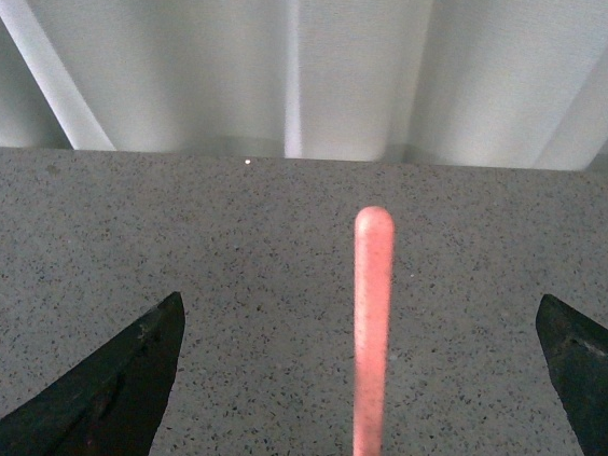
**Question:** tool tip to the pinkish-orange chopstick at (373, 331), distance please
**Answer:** That's about 1.1 cm.

